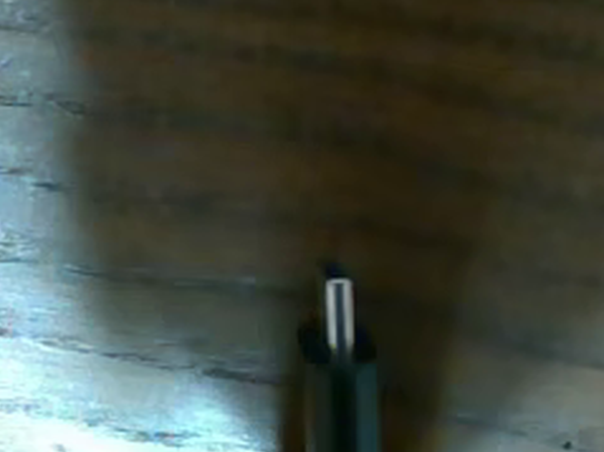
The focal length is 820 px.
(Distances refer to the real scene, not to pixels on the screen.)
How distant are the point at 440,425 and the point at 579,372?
1.5cm

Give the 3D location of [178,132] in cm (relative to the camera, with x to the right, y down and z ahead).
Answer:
(-1.0, -0.8, 7.0)

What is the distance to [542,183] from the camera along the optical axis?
0.233 feet

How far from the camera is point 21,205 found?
0.243 feet

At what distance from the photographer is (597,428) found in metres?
0.09

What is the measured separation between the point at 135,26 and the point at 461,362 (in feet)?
0.14

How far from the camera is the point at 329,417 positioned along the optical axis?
0.266ft

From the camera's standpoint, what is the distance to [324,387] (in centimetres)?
8.0

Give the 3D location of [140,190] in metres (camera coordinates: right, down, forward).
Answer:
(-0.014, -0.003, 0.073)

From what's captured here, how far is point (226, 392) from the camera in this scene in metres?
0.08

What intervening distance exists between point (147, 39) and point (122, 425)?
0.04 metres

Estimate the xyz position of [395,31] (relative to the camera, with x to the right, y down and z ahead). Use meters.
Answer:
(0.007, -0.015, 0.065)

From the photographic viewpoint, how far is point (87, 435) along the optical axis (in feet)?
0.29

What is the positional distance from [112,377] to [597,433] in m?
0.05

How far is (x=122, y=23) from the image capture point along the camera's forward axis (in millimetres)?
66

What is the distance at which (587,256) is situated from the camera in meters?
0.07
